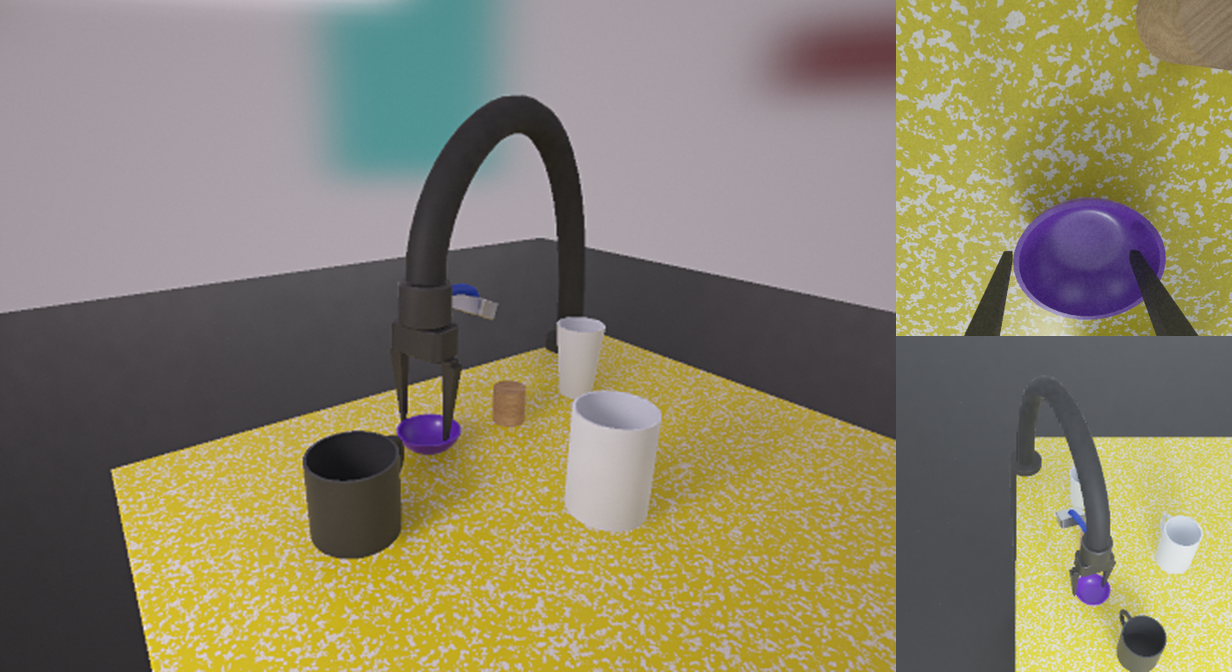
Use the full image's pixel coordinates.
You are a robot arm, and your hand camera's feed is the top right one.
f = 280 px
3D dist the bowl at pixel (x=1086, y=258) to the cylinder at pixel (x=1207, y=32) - 13.5 centimeters
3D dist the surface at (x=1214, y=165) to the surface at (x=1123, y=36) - 8.5 centimeters
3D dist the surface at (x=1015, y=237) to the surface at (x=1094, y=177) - 6.2 centimeters
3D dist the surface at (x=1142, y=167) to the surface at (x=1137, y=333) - 13.3 centimeters
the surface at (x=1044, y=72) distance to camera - 13.5 centimeters
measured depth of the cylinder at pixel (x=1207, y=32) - 8.7 centimeters
